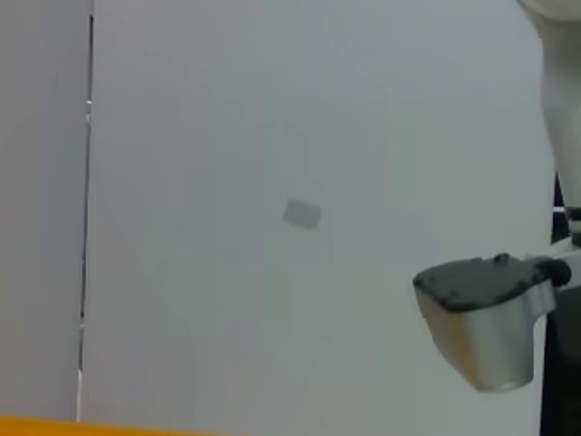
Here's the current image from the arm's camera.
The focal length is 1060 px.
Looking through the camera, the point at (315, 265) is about 89 centimetres away.
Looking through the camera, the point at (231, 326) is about 91 centimetres away.
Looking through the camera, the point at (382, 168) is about 87 centimetres away.
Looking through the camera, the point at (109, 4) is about 94 centimetres away.
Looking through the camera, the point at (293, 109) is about 90 centimetres away.
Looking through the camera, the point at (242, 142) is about 91 centimetres away.
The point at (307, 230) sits 89 centimetres from the camera.
